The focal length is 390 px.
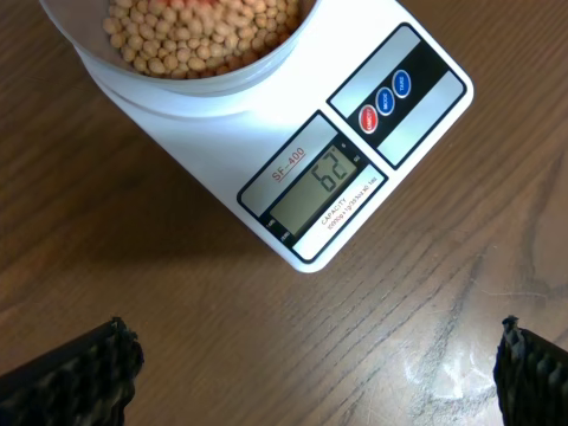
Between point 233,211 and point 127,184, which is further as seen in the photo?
point 127,184

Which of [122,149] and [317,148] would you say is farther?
[122,149]

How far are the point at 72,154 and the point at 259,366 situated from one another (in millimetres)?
164

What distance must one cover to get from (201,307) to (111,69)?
0.133m

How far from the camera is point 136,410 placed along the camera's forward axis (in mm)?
223

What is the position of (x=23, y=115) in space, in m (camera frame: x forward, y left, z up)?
(0.239, 0.151, 0.057)

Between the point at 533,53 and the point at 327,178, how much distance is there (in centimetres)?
16.2

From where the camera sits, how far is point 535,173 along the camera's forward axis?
8.89 inches

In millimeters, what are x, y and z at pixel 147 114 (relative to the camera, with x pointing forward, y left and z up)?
(211, 72, 52)

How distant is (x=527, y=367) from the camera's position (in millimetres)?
81

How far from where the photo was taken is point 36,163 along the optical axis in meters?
0.236

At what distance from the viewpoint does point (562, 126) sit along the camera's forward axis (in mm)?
228

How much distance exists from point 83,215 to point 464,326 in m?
0.233

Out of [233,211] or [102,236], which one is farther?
[102,236]

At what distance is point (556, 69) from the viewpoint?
0.231 meters

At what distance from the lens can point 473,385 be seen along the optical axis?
0.218m

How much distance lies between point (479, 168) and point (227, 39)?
163mm

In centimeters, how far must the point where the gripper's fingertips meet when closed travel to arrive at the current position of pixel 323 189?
12.7

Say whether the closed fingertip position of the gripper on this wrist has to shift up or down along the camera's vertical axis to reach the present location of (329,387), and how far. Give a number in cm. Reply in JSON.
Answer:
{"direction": "down", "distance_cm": 6.7}

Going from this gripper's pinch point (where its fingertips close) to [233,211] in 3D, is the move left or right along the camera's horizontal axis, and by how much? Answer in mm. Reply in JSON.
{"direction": "left", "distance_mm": 35}

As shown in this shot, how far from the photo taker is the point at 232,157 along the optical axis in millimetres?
210

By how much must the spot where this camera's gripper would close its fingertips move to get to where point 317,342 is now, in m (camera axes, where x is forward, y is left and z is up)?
(0.128, -0.011, -0.042)

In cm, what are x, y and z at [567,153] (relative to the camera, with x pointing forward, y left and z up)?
(22.6, -18.0, 3.8)

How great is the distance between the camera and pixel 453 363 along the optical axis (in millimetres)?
219

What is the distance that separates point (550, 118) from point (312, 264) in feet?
0.586
